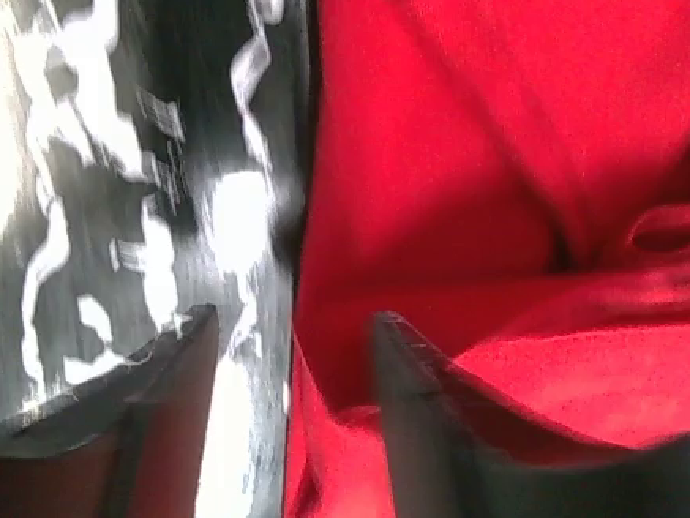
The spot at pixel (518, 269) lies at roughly 17.4 cm from the camera.
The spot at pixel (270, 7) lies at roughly 13.3 cm from the camera.
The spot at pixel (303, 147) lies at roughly 15.5 cm from the camera.
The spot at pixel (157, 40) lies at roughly 13.1 cm from the camera.
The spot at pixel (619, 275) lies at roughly 16.3 cm from the camera.
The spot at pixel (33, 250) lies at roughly 15.1 cm from the camera.
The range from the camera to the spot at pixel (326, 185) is 15.6 cm.
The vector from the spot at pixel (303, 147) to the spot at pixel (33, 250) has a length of 7.3 cm.
